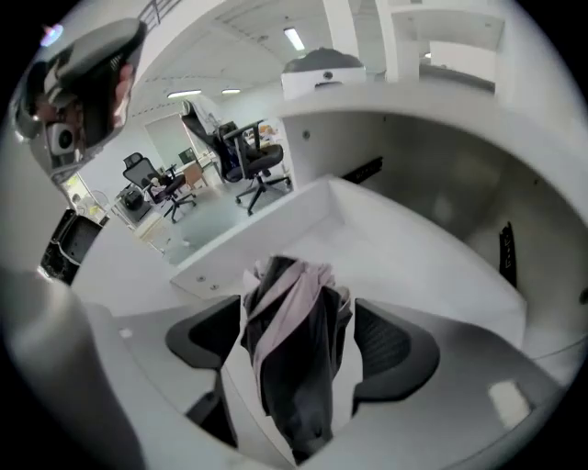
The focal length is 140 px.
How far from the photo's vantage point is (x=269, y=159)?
1.03 m

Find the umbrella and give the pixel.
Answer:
(294, 312)
